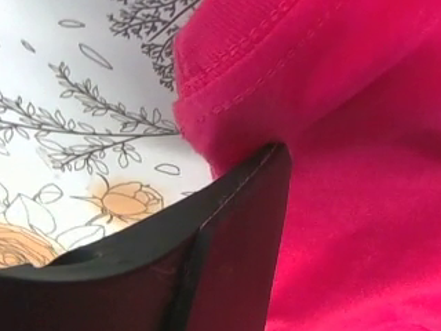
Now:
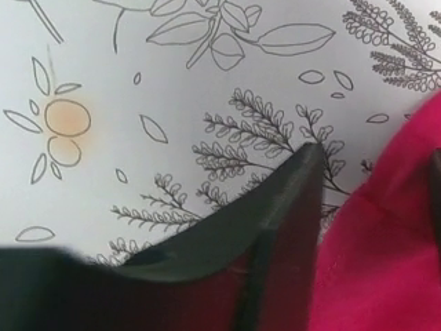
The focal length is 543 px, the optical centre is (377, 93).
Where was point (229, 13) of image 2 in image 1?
out of view
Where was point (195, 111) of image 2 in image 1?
out of view
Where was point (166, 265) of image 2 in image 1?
on the gripper
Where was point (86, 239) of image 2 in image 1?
out of view
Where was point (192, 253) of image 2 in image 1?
on the gripper
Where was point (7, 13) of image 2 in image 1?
out of view
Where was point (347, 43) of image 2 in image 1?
out of view
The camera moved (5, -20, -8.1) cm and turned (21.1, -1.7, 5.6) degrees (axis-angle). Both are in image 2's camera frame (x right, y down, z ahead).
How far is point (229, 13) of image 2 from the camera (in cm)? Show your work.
Same point in image 1: out of view, so can't triangulate
Estimated depth ≈ 14.2 cm
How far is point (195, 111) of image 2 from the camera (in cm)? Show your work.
Same point in image 1: out of view, so can't triangulate
Estimated depth ≈ 14.9 cm
